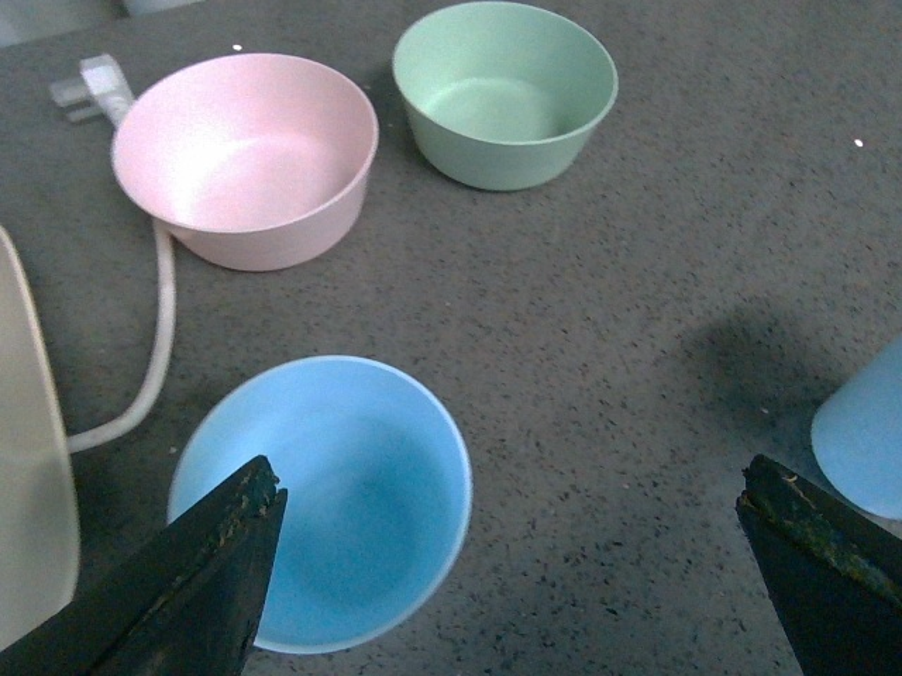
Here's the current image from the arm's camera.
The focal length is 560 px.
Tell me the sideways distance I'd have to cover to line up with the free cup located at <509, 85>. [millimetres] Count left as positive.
-29

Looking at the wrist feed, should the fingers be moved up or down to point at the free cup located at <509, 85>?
up

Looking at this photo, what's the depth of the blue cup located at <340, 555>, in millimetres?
215

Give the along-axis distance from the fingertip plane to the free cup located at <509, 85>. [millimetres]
314

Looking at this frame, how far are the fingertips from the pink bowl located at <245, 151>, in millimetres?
274

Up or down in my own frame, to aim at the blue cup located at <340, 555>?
down

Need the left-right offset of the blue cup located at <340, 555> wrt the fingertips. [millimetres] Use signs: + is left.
+51

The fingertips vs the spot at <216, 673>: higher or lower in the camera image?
higher

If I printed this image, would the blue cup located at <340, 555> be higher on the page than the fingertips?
no

